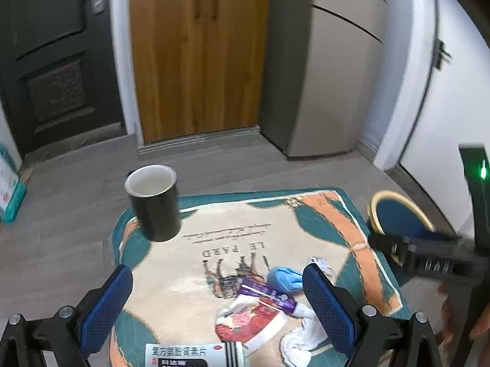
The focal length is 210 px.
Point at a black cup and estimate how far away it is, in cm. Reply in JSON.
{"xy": [154, 204], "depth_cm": 31.0}
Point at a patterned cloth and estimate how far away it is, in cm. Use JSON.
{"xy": [254, 232], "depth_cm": 39.6}
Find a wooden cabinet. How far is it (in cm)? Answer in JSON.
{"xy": [199, 60], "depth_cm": 71.2}
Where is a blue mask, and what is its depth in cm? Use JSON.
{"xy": [284, 278], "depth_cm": 27.4}
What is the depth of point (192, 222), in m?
0.409
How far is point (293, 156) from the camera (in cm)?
96.8
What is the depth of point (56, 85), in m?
0.868
